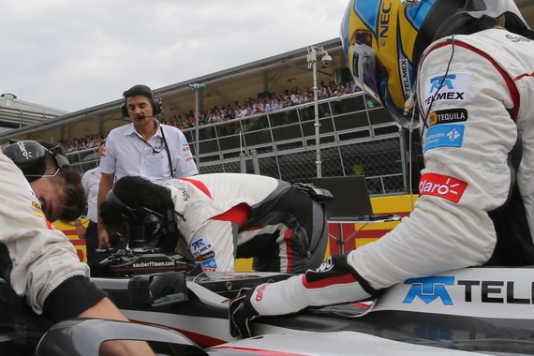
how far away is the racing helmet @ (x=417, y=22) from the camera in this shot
1372 mm
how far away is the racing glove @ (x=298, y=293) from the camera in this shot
1132 mm
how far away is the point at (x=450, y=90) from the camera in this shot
1107 mm
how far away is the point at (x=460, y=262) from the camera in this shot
1030 mm
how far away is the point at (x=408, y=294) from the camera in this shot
1060 mm
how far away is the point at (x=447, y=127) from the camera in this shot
1091 mm
